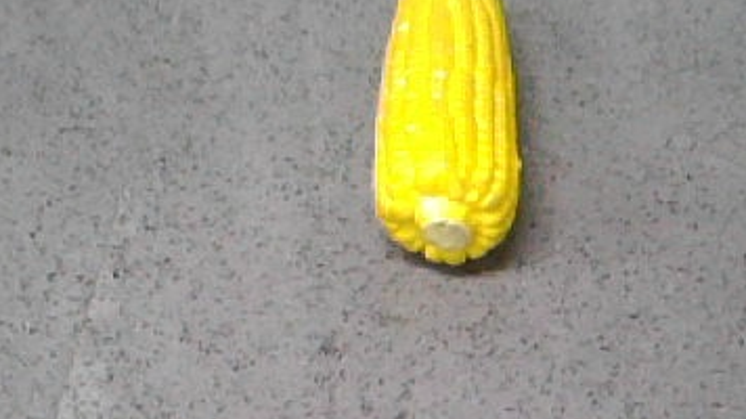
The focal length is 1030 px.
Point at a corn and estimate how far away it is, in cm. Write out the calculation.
Pixel: (449, 162)
Edges: (378, 100), (514, 100)
Apparent size = 514 - 378 = 136 px
Physical size ~ 4.9 cm
Depth = focal length * physical size / apparent size = 1030 * 4.9 / 136 = 37.1 cm
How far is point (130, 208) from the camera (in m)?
0.387
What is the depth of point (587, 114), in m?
0.423
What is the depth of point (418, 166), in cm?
34.0
